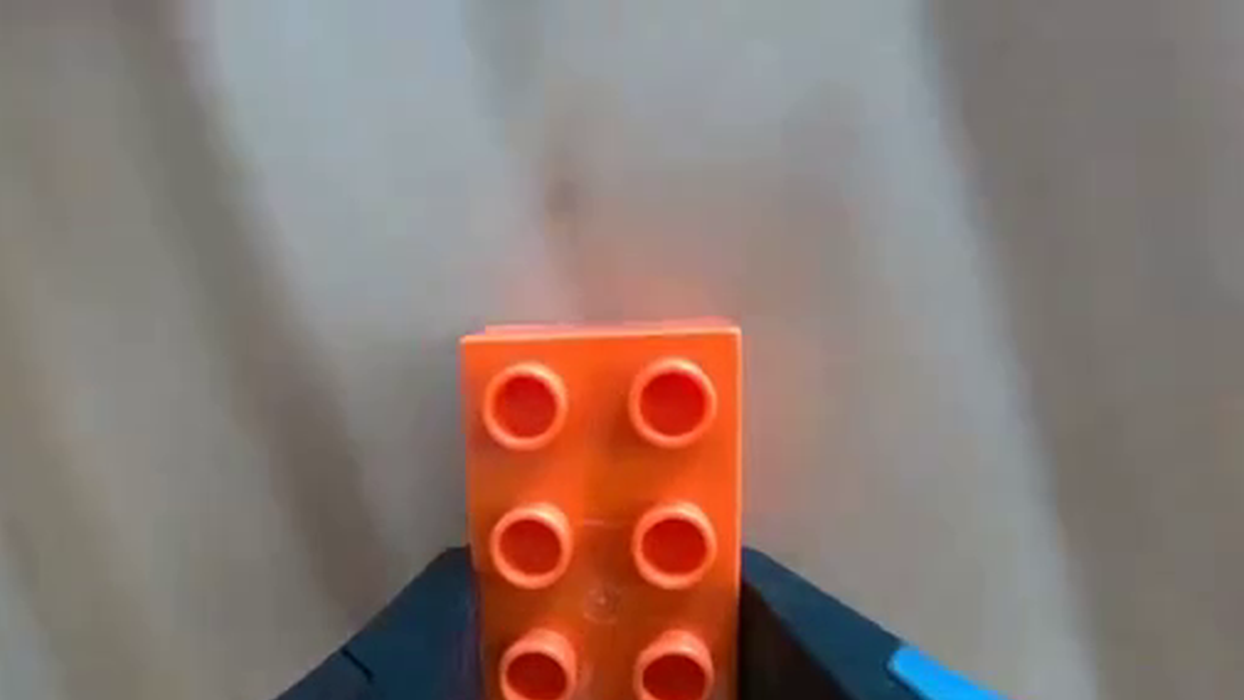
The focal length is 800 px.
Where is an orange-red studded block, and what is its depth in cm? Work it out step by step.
Pixel: (607, 402)
Edges: (479, 580), (737, 580)
Size in pixels = 737 − 479 = 258 px
True size ≈ 3.0 cm
Depth = focal length × true size ÷ size in pixels = 800 × 3.0 ÷ 258 = 9.3 cm
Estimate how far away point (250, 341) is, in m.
0.112
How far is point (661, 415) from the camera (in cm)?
8.8
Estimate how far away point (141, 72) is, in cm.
10.6
